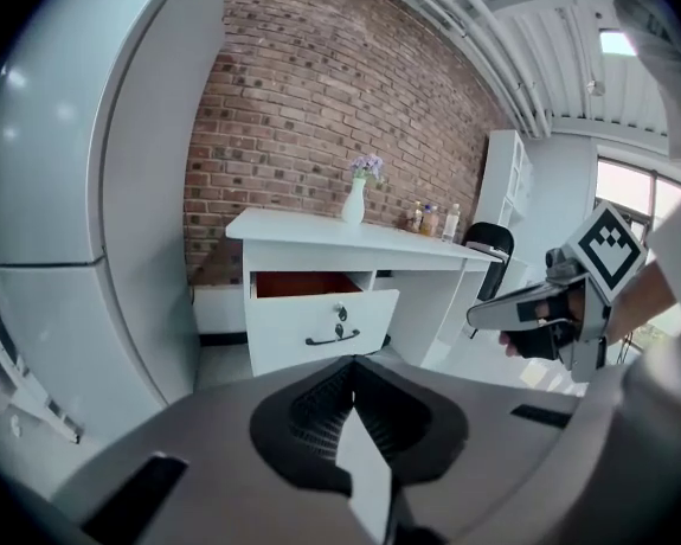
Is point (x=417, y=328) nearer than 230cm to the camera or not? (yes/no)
Yes
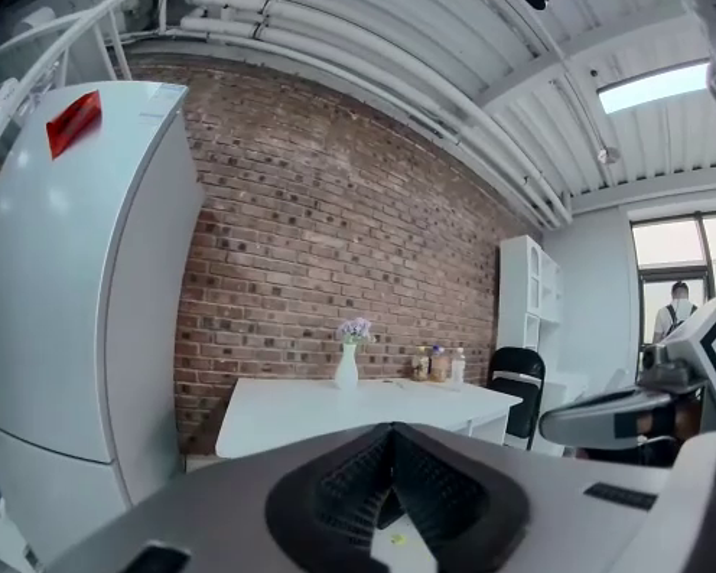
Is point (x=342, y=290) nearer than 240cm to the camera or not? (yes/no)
Yes
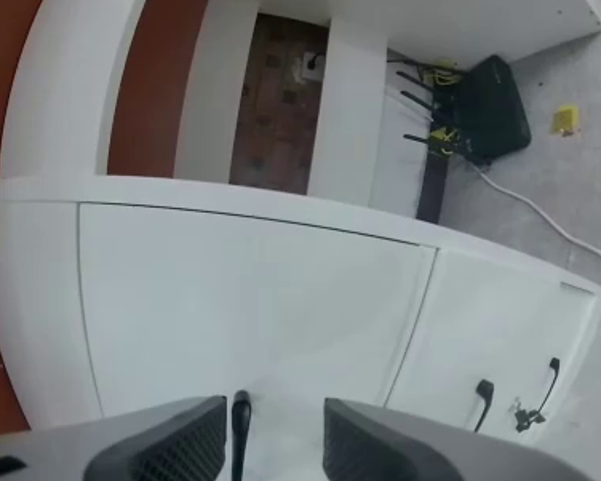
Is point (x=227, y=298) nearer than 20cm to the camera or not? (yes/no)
Yes
